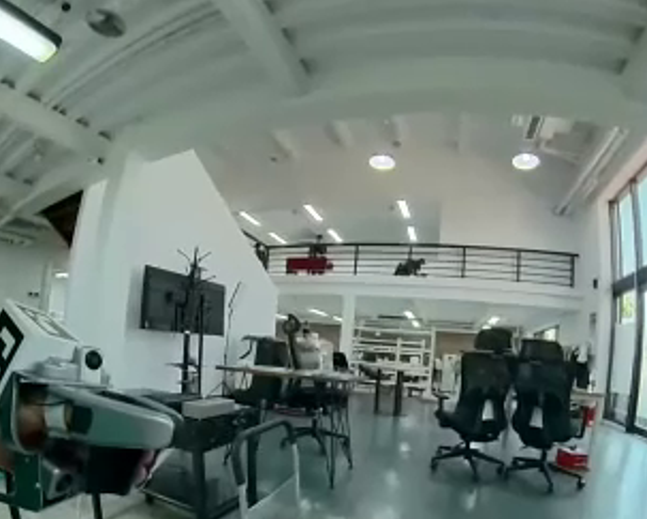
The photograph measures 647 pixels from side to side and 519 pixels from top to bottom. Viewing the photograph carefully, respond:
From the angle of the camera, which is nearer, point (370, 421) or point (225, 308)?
point (370, 421)

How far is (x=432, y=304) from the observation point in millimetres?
6587

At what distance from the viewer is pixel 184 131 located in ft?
7.730

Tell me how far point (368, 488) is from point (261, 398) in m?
2.773

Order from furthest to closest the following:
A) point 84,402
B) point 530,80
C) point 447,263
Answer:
point 447,263, point 530,80, point 84,402

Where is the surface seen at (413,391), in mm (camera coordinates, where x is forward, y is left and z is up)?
(5660, -1728, -2505)

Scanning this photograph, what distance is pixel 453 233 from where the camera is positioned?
6.504m

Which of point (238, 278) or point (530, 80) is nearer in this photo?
point (530, 80)

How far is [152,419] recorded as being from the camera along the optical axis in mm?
200

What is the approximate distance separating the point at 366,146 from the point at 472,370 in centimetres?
593.6

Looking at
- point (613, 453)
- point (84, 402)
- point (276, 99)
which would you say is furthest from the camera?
point (613, 453)

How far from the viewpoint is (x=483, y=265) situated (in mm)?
6151

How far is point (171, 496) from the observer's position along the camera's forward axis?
1.361 m

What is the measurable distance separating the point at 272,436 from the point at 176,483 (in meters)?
1.475

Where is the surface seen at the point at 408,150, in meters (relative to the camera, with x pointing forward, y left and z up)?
(7.057, -1.784, 2.428)

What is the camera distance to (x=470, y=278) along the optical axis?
19.945 ft

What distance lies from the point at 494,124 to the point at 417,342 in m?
4.506

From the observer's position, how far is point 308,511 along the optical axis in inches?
55.78

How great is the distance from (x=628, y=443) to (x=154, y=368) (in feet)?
20.558

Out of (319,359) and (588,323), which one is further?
(588,323)

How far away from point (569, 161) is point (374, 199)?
4.288 meters

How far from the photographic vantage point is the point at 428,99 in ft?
5.919

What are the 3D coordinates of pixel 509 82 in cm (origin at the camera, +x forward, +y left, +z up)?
(162.1, -96.7, 104.7)
